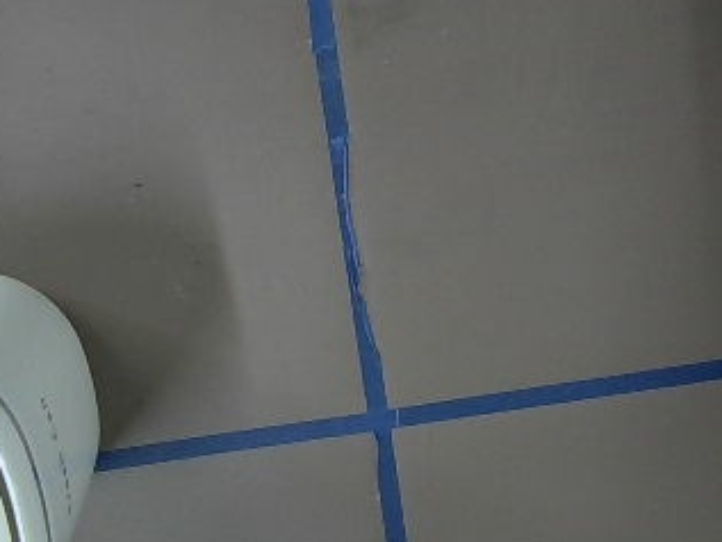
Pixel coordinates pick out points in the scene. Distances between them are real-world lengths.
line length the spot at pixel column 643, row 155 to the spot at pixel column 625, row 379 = 10.7 cm
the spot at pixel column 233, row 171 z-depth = 46.9 cm
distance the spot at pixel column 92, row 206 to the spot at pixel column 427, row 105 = 15.7 cm
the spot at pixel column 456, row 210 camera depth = 47.8 cm
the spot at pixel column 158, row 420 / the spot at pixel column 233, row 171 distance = 12.5 cm
